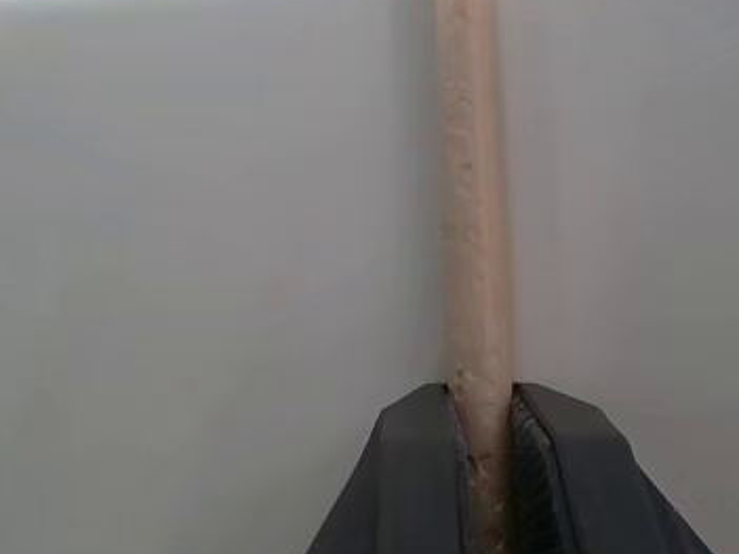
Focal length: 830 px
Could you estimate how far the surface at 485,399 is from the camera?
9.4cm

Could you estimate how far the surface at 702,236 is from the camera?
10.5cm

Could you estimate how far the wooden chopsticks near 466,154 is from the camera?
10.9cm

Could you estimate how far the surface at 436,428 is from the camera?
7.9cm

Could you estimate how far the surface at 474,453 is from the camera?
8.8cm

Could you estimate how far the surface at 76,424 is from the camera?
10.6cm

